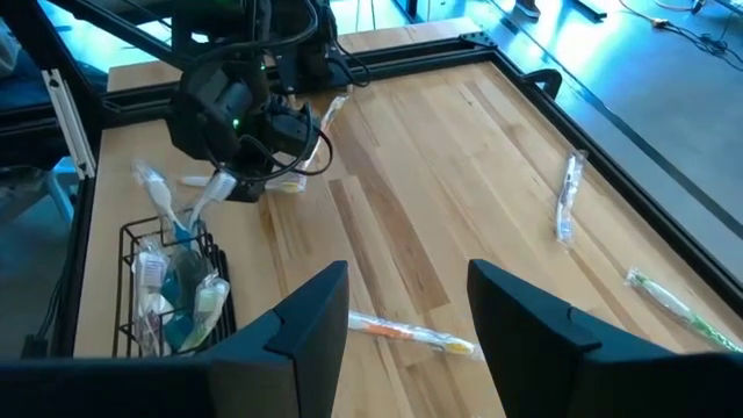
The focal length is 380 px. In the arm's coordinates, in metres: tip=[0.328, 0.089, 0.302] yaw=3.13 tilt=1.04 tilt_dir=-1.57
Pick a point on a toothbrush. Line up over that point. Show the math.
Toothbrush: pixel (221, 186)
Spot straight below the gripper: below the picture
Gap right in the picture ≈ -0.178 m
Gap up in the picture ≈ 0.206 m
Picture right, in the arm's axes = (cos(yaw), sin(yaw)) = (cos(3.13), sin(3.13)) = (-1.000, 0.012)
Picture up, in the arm's axes = (-sin(yaw), cos(yaw)) = (-0.012, -1.000)
Move = gap right × picture right + gap up × picture up = -0.178 × (-1.000, 0.012) + 0.206 × (-0.012, -1.000) = (0.176, -0.208) m
Goal = tip + move = (0.328, 0.089) + (0.176, -0.208) = (0.504, -0.119) m
Distance to move = √(0.176² + (-0.208)²) = 0.272 m
Lined up before moving (within 0.02 m)? 0.272 ≥ 0.02, so no
